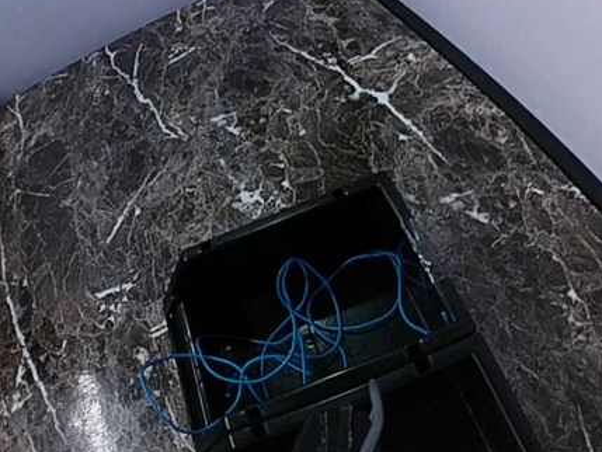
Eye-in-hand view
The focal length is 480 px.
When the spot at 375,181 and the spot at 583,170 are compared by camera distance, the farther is the spot at 583,170.
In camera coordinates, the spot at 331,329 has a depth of 33 cm.
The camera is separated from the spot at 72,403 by 35 cm.
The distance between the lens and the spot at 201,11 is 63 cm.
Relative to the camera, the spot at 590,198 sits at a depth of 35 cm.
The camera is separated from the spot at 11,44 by 62 cm.
